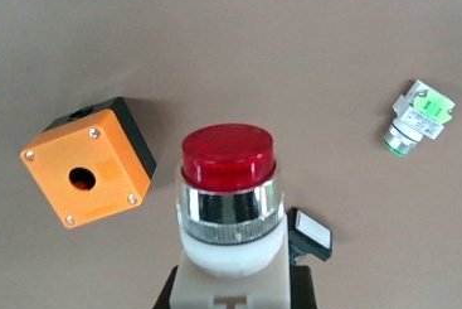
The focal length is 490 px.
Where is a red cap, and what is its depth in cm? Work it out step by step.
Pixel: (227, 157)
Edges: (183, 158), (273, 158)
Size in the image = 273 - 183 = 90 px
Real size ≈ 2.2 cm
Distance = focal length * real size / size in the image = 490 * 2.2 / 90 = 12.0 cm
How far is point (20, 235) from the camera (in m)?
0.483
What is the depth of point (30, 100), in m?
0.429
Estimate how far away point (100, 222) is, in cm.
47.9
